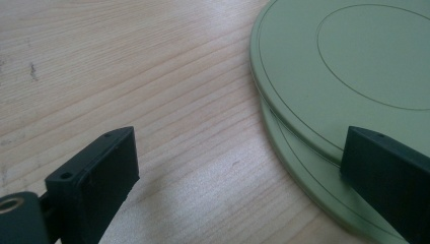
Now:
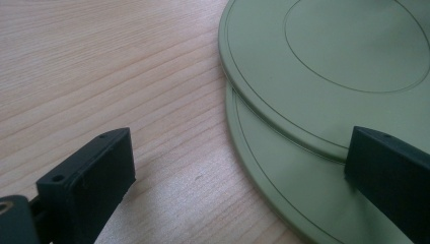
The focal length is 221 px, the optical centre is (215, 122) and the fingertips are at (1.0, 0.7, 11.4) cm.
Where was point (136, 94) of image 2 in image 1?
[175, 86]
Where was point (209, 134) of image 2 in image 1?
[244, 124]
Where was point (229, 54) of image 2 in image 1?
[259, 57]
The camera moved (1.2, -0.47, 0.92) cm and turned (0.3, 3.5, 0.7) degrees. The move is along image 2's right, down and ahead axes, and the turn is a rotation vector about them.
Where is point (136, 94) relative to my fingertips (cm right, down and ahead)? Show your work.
Match in image 1: (175, 86)
Lens distortion: small
With the camera's turn undone = (175, 86) rotated by (-0.3, -3.5, -0.7) degrees = (160, 87)
Parallax in x = 160 - 136 = 24 px
Pixels from centre = 160 - 215 = -55 px
Depth = (focal length * move right - pixels from centre * move ahead) / parallax = (221 * 1.2 - (-55) * 0.92) / 24 = (265.2 - (-50.6)) / 24 = 315.8 / 24 = 13.2 cm
Right of the camera = (x - centre x) * depth / focal length = (136 - 215) * 13.2 / 221 = -4.7 cm
Down from the camera = (y - centre y) * depth / focal length = (94 - 122) * 13.2 / 221 = -1.7 cm
Offset = (right, down, depth) - fingertips = (-4.7, -1.7, 13.2) - (1.0, 0.7, 11.4) = (-5.7, -2.4, 1.8) cm
Between the fingers? no
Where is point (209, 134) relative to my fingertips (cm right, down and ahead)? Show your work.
Match in image 1: (244, 124)
Lens distortion: small
With the camera's turn undone = (244, 124) rotated by (-0.3, -3.5, -0.7) degrees = (230, 125)
Parallax in x = 230 - 209 = 21 px
Pixels from centre = 230 - 215 = 15 px
Depth = (focal length * move right - pixels from centre * move ahead) / parallax = (221 * 1.2 - 15 * 0.92) / 21 = (265.2 - 13.8) / 21 = 251.4 / 21 = 12.0 cm
Right of the camera = (x - centre x) * depth / focal length = (209 - 215) * 12.0 / 221 = -0.3 cm
Down from the camera = (y - centre y) * depth / focal length = (134 - 122) * 12.0 / 221 = 0.7 cm
Offset = (right, down, depth) - fingertips = (-0.3, 0.7, 12.0) - (1.0, 0.7, 11.4) = (-1.3, 0.0, 0.6) cm
Between the fingers? maybe
